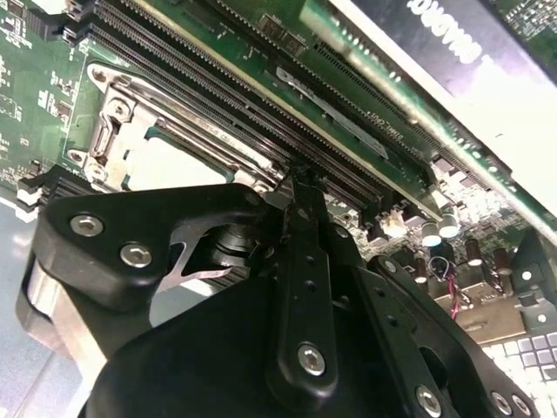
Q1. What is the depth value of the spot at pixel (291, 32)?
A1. roughly 0.112m

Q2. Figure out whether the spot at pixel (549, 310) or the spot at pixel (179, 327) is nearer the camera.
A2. the spot at pixel (179, 327)

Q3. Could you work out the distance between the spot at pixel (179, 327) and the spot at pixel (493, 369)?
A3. roughly 0.077m

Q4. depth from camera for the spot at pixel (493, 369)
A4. roughly 0.085m

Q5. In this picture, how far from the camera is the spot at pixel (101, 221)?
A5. roughly 0.073m

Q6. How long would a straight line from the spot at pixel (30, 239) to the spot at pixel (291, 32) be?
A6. roughly 0.191m

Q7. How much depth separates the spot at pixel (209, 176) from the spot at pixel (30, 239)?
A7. roughly 0.044m

